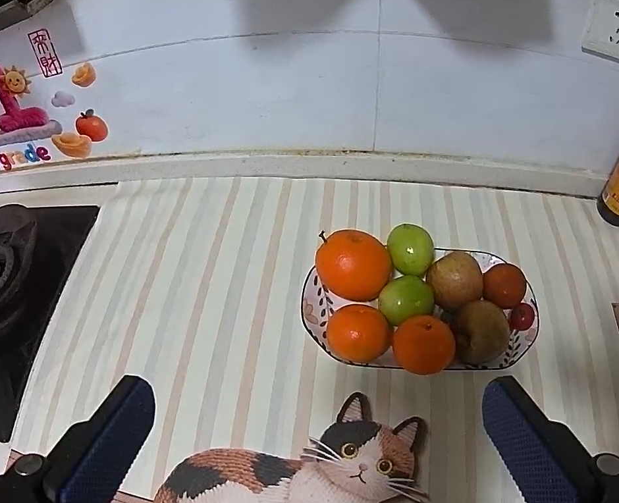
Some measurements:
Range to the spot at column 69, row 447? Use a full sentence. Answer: The estimated depth of the spot at column 69, row 447 from the camera is 7.4 centimeters.
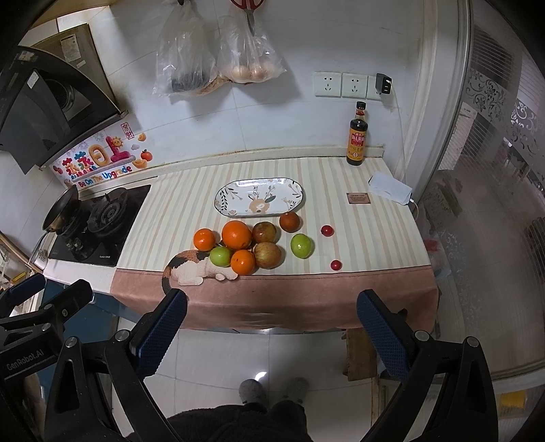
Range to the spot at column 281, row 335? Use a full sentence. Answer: The estimated depth of the spot at column 281, row 335 from the camera is 112.1 centimeters.
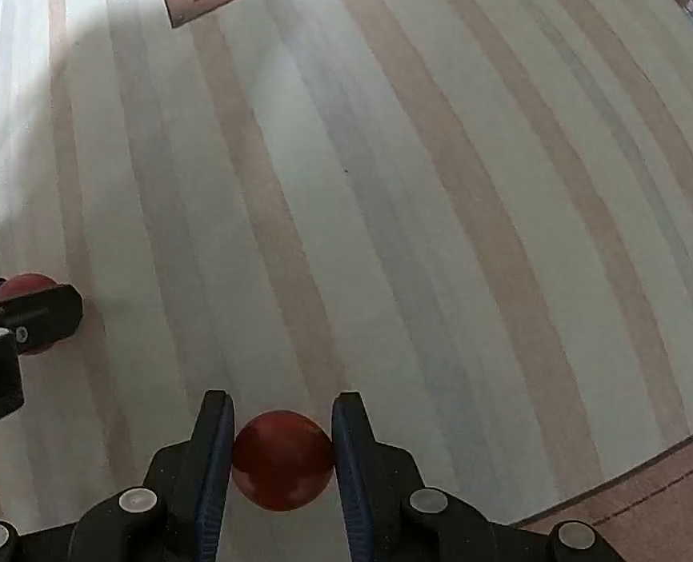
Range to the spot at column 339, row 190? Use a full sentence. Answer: The estimated depth of the spot at column 339, row 190 from the camera is 16.5 centimeters.
